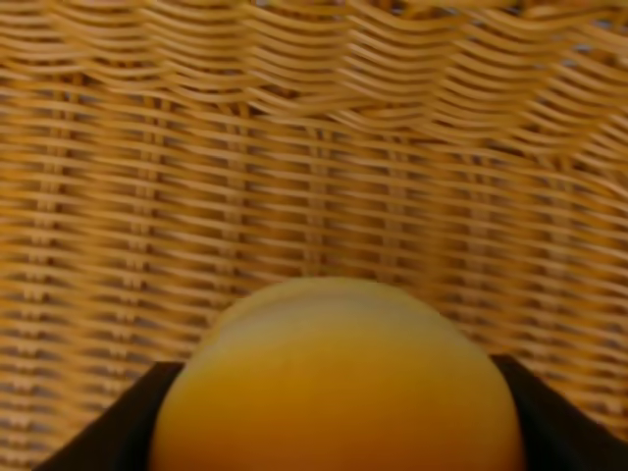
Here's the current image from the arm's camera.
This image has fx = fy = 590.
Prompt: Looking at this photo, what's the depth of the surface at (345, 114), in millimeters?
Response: Roughly 168 mm.

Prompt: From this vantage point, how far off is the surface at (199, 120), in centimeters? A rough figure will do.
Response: Roughly 17 cm.

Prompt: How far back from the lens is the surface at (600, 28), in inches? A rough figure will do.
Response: Roughly 5 in.

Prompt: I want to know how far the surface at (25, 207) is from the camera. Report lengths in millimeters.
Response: Roughly 174 mm.

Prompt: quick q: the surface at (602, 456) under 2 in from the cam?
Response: No.

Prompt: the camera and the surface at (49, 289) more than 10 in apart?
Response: No.

